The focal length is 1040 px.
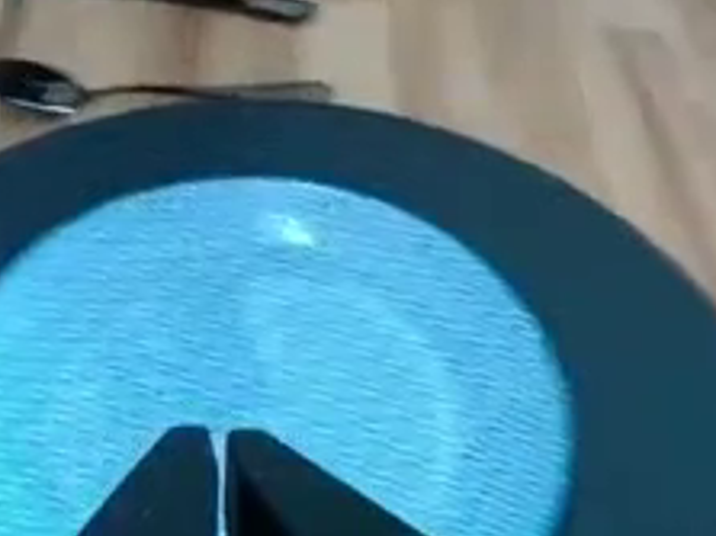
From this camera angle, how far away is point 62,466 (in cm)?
33.7

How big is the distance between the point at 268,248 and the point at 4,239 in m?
0.12

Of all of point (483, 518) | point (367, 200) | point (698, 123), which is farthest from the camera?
point (698, 123)

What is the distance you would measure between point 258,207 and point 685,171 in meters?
0.20

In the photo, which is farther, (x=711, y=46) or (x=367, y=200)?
(x=711, y=46)

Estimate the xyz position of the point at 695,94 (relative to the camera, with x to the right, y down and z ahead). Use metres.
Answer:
(0.154, -0.082, 0.538)

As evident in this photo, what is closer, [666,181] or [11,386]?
[11,386]

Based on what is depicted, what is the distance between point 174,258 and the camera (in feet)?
1.33

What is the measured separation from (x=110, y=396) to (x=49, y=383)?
2.3 cm

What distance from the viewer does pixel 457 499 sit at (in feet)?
1.12

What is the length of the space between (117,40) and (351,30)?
0.12 metres

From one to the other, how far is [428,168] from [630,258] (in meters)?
0.09

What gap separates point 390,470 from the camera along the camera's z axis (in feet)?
1.14

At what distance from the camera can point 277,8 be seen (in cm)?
56.9

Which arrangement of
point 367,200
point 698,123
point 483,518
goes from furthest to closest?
1. point 698,123
2. point 367,200
3. point 483,518

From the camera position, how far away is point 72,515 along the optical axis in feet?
1.07

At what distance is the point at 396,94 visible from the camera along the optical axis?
20.60 inches

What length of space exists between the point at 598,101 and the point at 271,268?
8.06 inches

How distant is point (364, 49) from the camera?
547 millimetres

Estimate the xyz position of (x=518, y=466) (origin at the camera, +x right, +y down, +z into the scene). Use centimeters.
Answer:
(4.9, 6.4, 35.0)

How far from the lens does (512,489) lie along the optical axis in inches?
13.54

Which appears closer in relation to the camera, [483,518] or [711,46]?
[483,518]

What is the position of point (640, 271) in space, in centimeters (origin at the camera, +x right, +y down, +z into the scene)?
(10.9, 0.2, 44.7)
